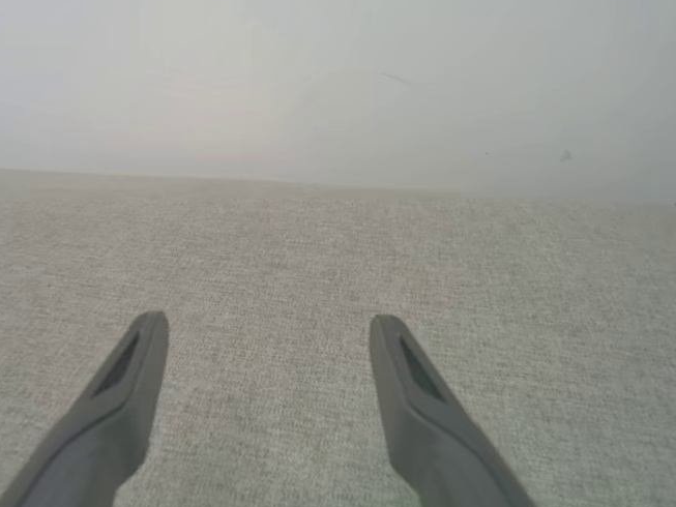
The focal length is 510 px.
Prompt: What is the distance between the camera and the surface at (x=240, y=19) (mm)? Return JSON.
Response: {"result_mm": 417}

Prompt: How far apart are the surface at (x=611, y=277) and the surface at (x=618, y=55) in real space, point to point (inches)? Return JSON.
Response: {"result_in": 10.2}

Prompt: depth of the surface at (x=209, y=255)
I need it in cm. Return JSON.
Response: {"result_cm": 23.3}

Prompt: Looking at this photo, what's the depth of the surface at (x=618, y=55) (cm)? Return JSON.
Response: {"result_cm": 41.4}

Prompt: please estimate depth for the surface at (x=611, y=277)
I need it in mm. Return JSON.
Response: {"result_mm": 234}

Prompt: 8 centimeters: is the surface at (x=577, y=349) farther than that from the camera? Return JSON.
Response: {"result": true}

